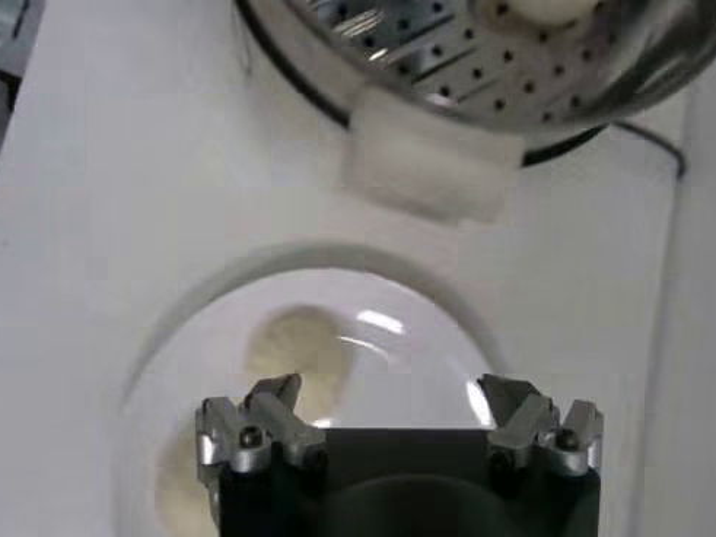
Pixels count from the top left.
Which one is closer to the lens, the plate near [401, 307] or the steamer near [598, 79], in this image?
the steamer
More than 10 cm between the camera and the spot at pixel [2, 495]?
yes
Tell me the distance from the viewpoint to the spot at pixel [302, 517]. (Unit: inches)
4.9 in
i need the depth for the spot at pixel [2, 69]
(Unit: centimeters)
79.6 cm
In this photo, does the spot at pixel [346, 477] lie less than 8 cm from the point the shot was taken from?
no
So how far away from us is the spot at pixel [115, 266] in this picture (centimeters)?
38.1 cm
